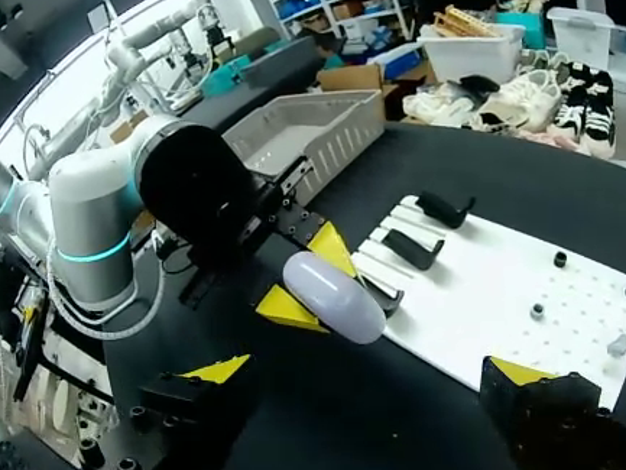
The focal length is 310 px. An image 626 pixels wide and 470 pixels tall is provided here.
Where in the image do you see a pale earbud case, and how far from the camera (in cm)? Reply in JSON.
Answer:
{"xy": [337, 298], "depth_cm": 12.7}

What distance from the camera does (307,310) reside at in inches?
5.75

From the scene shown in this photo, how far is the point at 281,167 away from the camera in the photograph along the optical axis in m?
0.597

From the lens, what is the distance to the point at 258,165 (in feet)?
2.161

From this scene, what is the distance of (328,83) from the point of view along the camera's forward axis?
1.618 metres

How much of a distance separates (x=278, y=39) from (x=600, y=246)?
3992mm

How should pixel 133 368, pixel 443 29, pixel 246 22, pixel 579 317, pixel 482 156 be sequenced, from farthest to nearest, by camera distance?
pixel 246 22
pixel 443 29
pixel 133 368
pixel 482 156
pixel 579 317

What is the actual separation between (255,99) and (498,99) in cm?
97.7

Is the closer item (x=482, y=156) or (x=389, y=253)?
(x=389, y=253)

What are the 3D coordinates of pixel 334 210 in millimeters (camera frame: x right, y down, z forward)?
(30, -34, 424)

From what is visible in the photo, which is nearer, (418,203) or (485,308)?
(485,308)

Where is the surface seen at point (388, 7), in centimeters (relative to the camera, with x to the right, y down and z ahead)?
(71.5, -264.6, 273.8)

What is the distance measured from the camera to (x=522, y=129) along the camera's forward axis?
65.6 centimetres

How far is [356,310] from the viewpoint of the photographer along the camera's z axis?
127 millimetres

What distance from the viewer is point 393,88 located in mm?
1682

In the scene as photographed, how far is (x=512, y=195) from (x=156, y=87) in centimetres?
306.5

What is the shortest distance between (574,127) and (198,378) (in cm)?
94.2

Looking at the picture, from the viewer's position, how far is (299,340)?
0.303 metres
